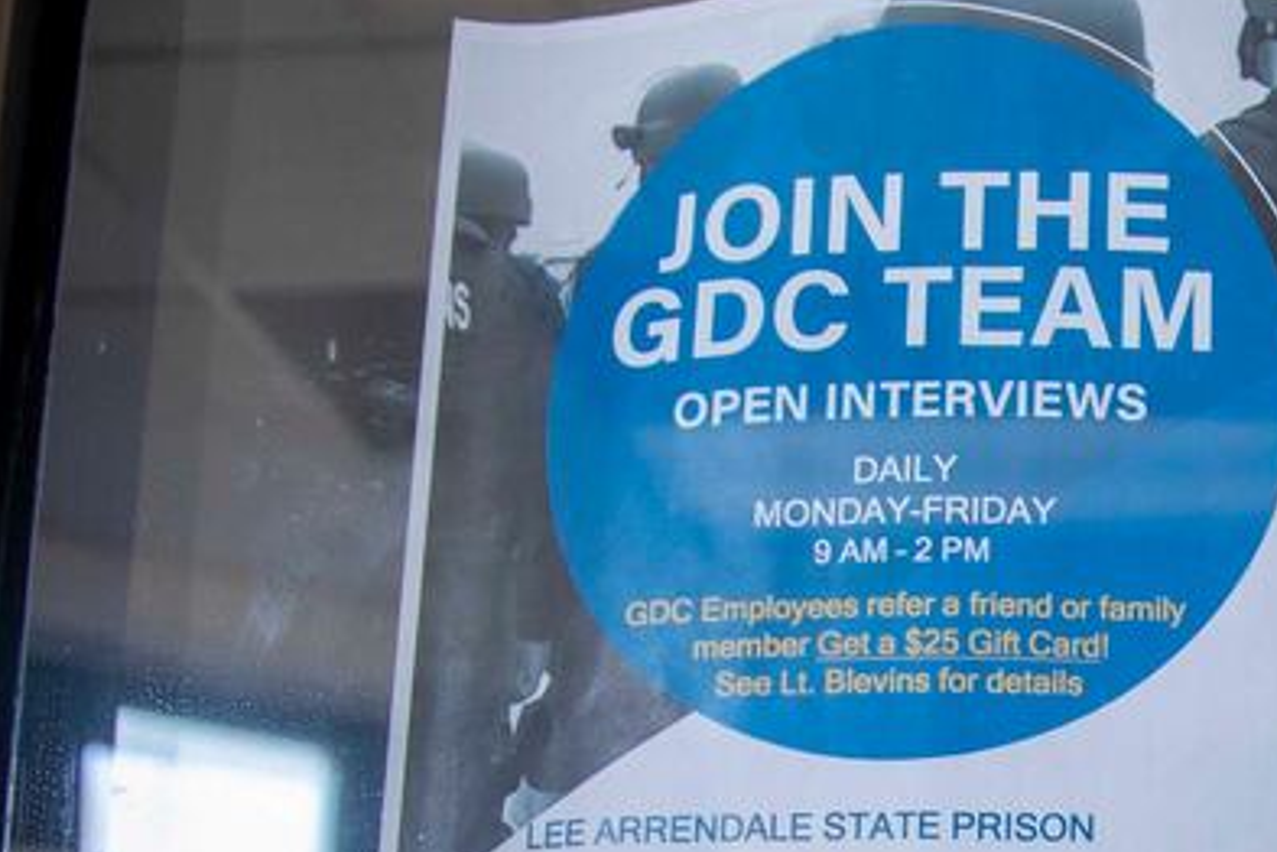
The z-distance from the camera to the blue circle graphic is 838 mm.
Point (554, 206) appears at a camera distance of 872 mm.
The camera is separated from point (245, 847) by 853 mm.
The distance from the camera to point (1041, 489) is 830 mm.
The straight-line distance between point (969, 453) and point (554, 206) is 110 mm.
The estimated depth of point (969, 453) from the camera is 833 mm.
